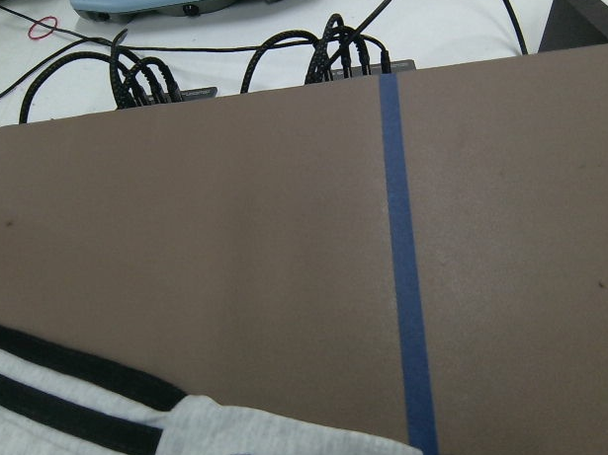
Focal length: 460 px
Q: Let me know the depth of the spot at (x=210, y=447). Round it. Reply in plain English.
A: Roughly 7 inches from the viewpoint.
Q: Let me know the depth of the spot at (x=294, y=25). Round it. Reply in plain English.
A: Roughly 19 inches from the viewpoint.
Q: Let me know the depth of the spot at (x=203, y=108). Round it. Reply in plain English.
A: Roughly 11 inches from the viewpoint.
